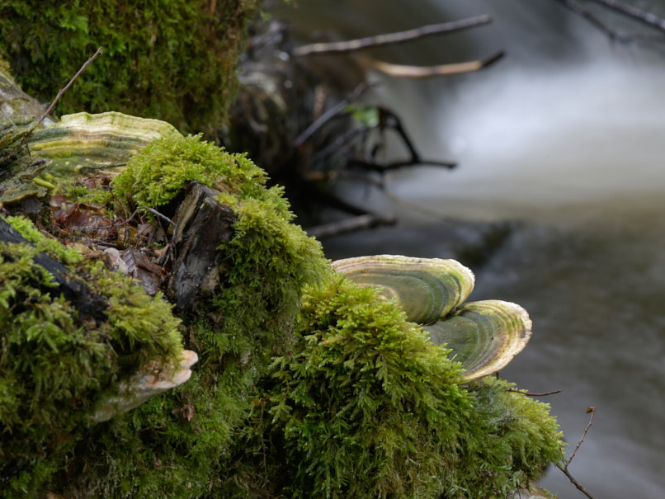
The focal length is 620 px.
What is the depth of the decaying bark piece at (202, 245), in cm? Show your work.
Endpoints: (216, 191), (179, 313)
True size ≈ 37.1 cm
Size in pixels = √((216 - 179)² + (313 - 191)²) = 127 px
Distance from the camera = focal length × true size / size in pixels = 620 × 37.1 / 127 = 181.1 cm
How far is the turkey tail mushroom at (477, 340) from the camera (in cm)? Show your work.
Endpoints: (450, 356), (527, 313)
True size ≈ 31.0 cm
Size in pixels = √((527 - 450)² + (356 - 313)²) = 88 px
Distance from the camera = focal length × true size / size in pixels = 620 × 31.0 / 88 = 218.4 cm
